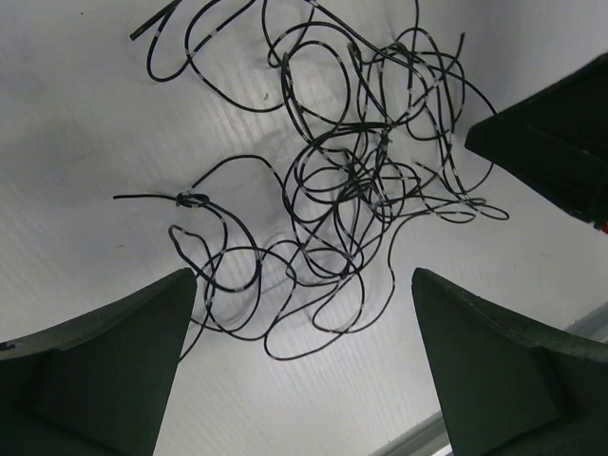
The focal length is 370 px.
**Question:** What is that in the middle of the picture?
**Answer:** It is a thin, dark cord or cable with many loops.

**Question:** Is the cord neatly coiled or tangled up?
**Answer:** It is tangled up in messy loops.

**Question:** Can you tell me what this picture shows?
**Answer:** A tangled dark cord lies on a pale grey surface, with dark gripper-like shapes reaching in from the left, right and bottom edges.

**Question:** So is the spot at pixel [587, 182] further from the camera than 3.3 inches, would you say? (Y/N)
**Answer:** Y

